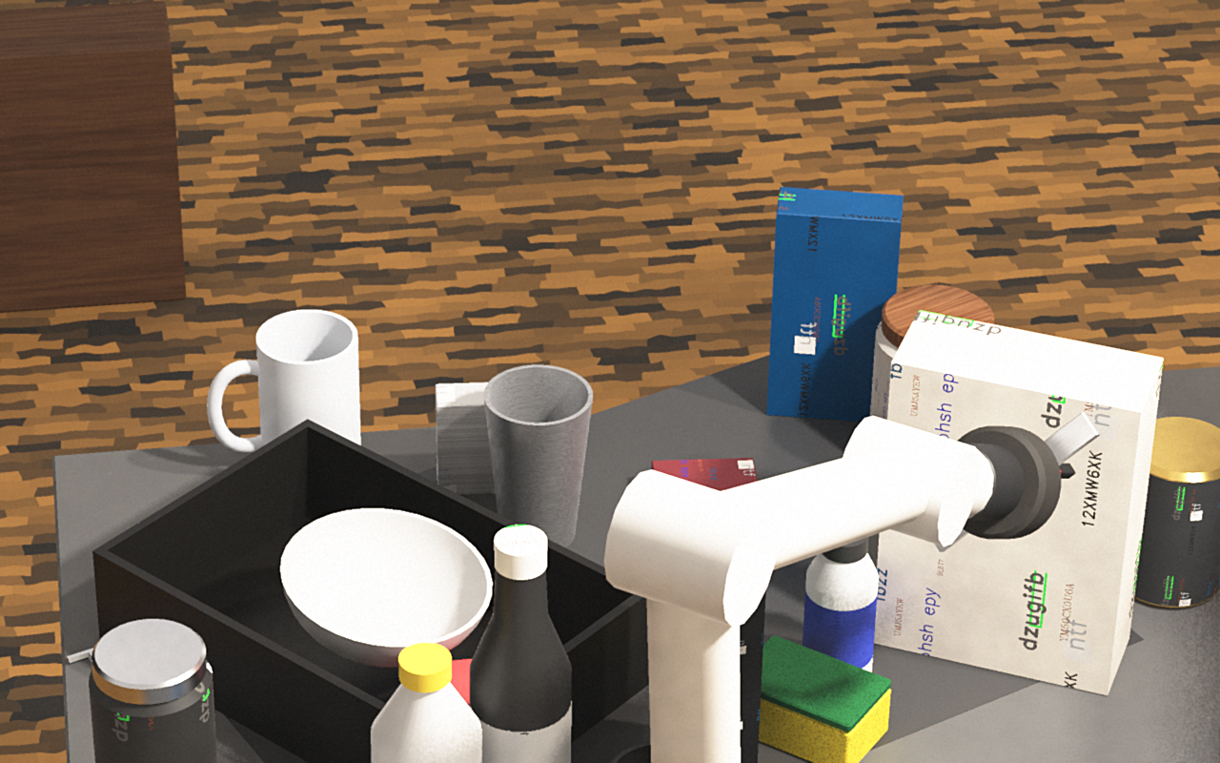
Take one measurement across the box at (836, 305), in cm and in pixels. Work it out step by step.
Real span: about 7.8 cm
Opposite edges: (772, 301), (882, 308)
Span in the image = sqrt((882 - 772)^2 + (308 - 301)^2) = 110 px
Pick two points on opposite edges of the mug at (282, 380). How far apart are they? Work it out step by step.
Real span: about 10.1 cm
Opposite edges: (211, 385), (357, 375)
Span in the image = sqrt((357 - 211)^2 + (385 - 375)^2) = 146 px
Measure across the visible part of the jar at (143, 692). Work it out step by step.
Real span: about 7.1 cm
Opposite edges: (90, 696), (213, 689)
Span in the image = sqrt((213 - 90)^2 + (696 - 689)^2) = 123 px
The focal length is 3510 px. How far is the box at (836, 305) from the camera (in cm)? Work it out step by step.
Depth = focal length * real span / span in the image = 3510 * 7.8 / 110 = 248.9 cm
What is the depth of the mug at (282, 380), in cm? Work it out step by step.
Depth = focal length * real span / span in the image = 3510 * 10.1 / 146 = 242.8 cm
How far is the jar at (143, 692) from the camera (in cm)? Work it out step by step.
Depth = focal length * real span / span in the image = 3510 * 7.1 / 123 = 202.6 cm
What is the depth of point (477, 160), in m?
4.263
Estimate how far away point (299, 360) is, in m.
2.454
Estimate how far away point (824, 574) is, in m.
2.225
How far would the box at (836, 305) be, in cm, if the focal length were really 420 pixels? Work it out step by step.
Depth = focal length * real span / span in the image = 420 * 7.8 / 110 = 29.8 cm
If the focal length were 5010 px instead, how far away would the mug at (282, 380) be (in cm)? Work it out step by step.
Depth = focal length * real span / span in the image = 5010 * 10.1 / 146 = 346.6 cm
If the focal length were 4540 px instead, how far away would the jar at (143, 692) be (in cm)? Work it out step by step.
Depth = focal length * real span / span in the image = 4540 * 7.1 / 123 = 262.1 cm
